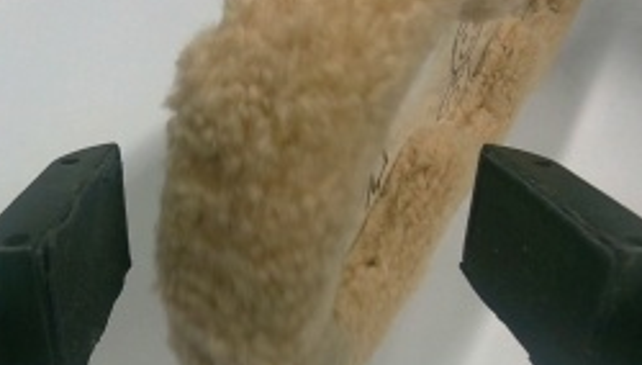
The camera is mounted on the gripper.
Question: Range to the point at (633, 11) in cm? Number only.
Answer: 38.9

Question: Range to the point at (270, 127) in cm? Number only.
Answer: 7.5

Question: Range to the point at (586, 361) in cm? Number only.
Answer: 8.2

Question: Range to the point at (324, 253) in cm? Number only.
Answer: 7.9

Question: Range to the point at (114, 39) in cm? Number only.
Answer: 22.8

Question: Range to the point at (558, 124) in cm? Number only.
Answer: 28.4

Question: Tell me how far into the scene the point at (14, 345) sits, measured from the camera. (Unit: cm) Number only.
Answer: 7.1

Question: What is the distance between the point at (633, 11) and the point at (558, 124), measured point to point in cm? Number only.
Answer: 16.0

